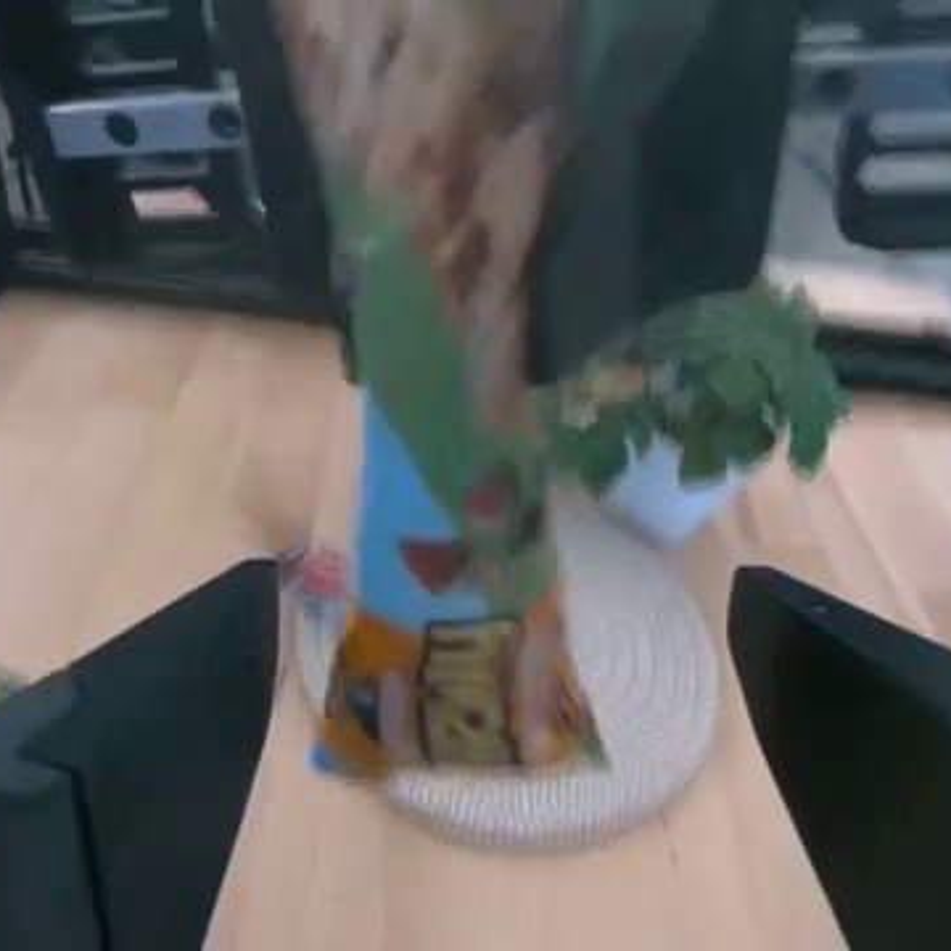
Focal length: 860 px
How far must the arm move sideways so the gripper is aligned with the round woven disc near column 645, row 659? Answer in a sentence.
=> The left/right gap between the gripper fingers and the round woven disc near column 645, row 659 measures 90 mm right.
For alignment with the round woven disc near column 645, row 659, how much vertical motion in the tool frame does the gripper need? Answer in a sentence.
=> In the tool frame, the up-or-down offset from the tool line to the round woven disc near column 645, row 659 is 164 mm down.
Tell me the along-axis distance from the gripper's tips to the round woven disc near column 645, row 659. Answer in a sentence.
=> The axial distance from the jaws to the round woven disc near column 645, row 659 is 248 mm.
